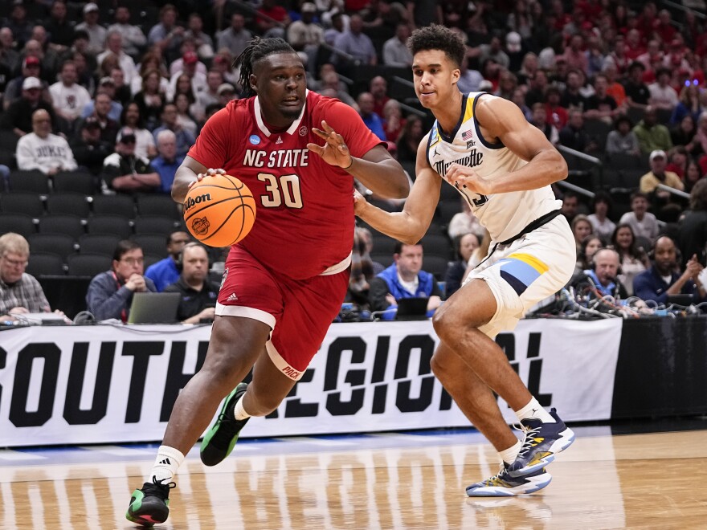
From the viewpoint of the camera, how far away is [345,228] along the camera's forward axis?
16.5 ft

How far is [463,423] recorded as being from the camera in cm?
838

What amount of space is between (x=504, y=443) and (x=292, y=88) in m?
2.03

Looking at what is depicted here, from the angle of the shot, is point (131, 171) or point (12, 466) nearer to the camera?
point (12, 466)

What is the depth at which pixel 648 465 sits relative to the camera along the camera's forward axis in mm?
5906

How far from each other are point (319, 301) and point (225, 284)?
503mm

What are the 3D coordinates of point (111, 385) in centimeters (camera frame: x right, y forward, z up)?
(-176, 742, -87)

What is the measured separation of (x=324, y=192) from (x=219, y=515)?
156cm

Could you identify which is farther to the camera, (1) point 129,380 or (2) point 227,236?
(1) point 129,380

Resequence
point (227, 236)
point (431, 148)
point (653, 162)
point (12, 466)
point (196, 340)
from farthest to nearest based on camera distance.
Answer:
point (653, 162)
point (196, 340)
point (12, 466)
point (431, 148)
point (227, 236)

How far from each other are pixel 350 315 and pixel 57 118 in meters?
5.90

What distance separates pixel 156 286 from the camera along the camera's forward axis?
9.39m

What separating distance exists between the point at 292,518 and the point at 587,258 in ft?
21.9

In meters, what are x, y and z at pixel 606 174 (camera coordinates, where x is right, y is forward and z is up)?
(3.69, 14.94, 1.32)

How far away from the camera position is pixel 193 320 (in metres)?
8.04

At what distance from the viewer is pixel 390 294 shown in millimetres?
9180

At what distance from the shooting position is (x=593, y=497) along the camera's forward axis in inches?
191

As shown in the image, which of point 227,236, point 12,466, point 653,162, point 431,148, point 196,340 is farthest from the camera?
point 653,162

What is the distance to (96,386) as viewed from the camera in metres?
7.39

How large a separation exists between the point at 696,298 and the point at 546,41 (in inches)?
401

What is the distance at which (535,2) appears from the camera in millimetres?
19438

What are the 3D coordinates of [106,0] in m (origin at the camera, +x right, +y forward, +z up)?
(-3.71, 15.38, 3.98)

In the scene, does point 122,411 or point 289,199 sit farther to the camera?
point 122,411
